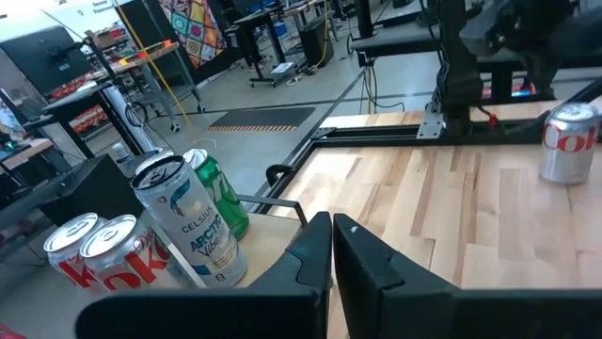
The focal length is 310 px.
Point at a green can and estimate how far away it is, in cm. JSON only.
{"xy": [203, 163], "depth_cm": 36.4}
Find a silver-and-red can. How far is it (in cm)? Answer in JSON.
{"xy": [571, 126], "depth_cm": 45.3}
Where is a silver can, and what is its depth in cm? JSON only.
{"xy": [130, 260], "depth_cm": 27.9}
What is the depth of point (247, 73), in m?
5.313
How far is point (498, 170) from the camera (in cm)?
57.5
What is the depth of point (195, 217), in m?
0.297
